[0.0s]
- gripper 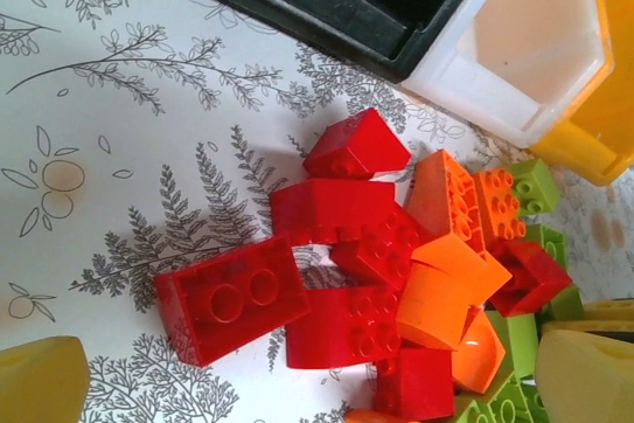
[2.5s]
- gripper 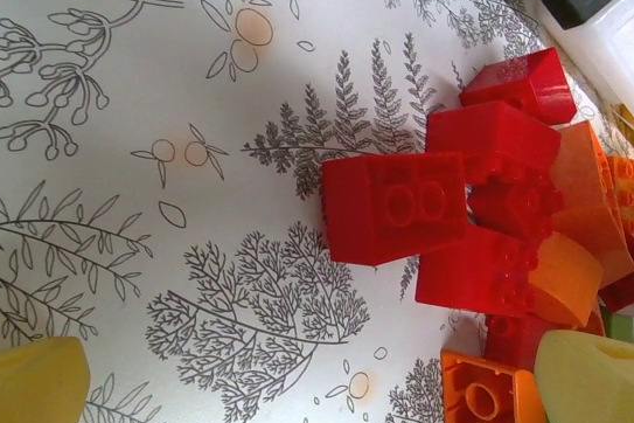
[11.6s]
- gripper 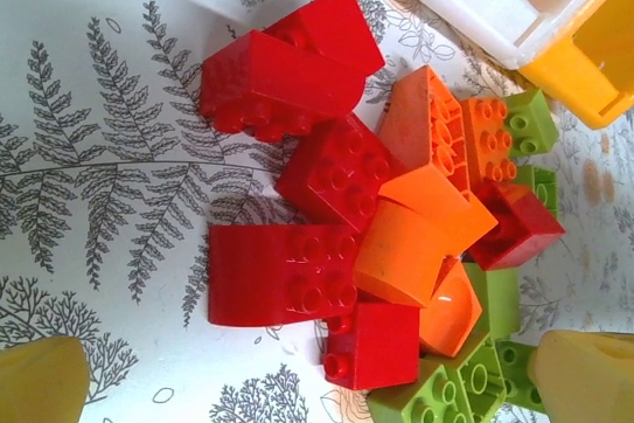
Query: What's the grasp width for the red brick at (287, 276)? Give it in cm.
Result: 3.1
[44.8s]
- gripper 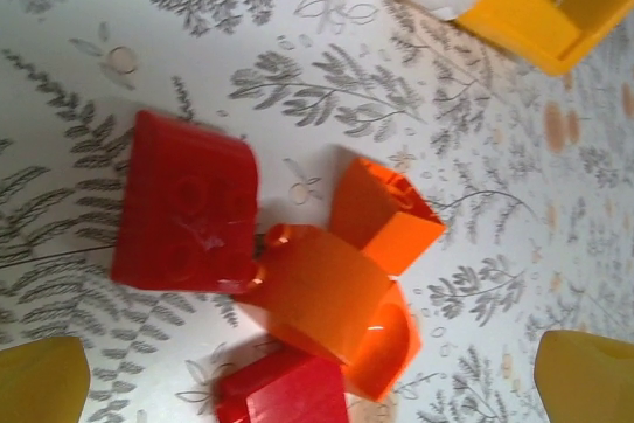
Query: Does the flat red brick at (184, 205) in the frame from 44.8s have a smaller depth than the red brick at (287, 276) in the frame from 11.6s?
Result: Yes.
